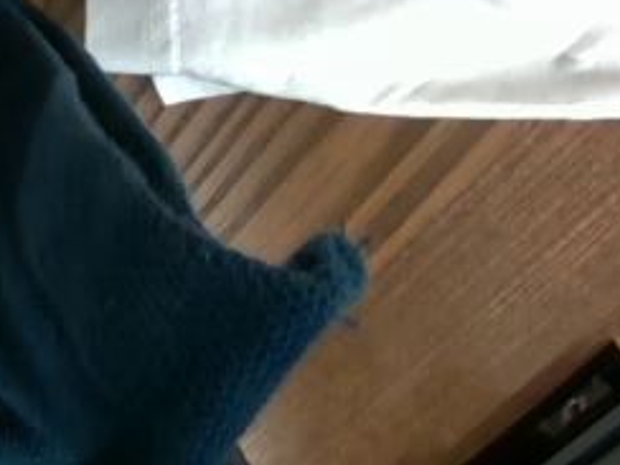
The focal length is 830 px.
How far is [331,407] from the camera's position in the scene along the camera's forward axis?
0.916 feet

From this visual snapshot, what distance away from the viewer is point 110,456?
80 mm

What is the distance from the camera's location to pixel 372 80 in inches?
7.94

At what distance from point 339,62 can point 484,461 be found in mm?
165

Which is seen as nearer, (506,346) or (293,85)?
(293,85)

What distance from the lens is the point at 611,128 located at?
9.20 inches

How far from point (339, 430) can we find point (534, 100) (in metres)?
0.13

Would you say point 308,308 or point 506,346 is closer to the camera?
point 308,308

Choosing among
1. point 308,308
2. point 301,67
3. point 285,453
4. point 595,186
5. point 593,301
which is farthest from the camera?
point 285,453

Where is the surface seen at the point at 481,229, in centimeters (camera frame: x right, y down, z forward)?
(4.8, -0.1, 24.7)

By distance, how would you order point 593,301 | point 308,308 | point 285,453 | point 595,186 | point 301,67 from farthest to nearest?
point 285,453, point 593,301, point 595,186, point 301,67, point 308,308

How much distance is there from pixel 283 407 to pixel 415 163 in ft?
0.31

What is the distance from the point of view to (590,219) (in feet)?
0.82

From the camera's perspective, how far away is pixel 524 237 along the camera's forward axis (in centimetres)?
25.0

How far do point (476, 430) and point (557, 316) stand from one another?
2.02 inches

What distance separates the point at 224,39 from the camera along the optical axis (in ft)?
0.62

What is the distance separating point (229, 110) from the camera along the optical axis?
0.698ft

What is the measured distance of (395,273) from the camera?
0.823 feet

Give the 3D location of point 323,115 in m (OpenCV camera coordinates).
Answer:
(0.003, -0.031, 0.218)

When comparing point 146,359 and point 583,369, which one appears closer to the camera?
point 146,359

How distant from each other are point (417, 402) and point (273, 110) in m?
0.12

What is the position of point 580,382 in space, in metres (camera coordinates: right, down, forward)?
(0.083, 0.046, 0.282)

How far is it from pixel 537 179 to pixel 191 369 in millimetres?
174
